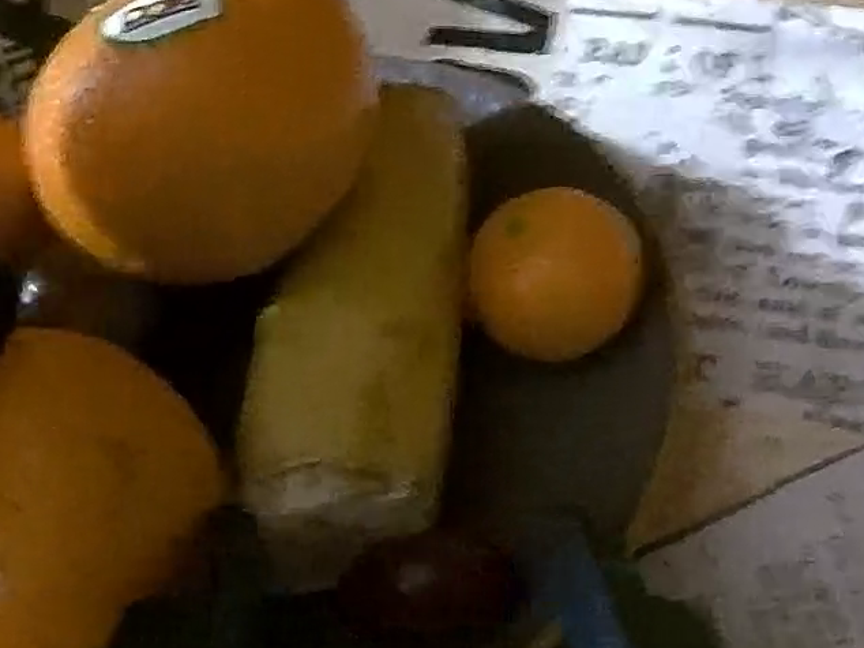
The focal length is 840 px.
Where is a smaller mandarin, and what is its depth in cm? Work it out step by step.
Pixel: (555, 263)
Opposite edges: (556, 187), (556, 362)
Size in pixels = 362 − 187 = 175 px
Real size ≈ 3.3 cm
Distance from the camera = focal length × real size ÷ size in pixels = 840 × 3.3 ÷ 175 = 15.8 cm
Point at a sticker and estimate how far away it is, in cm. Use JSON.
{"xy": [184, 4], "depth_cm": 12.3}
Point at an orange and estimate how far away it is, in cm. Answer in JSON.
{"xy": [207, 109], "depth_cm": 12.4}
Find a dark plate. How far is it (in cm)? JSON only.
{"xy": [540, 435], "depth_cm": 15.3}
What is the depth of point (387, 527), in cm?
13.1
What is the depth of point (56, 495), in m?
0.101
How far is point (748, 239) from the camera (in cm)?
20.5
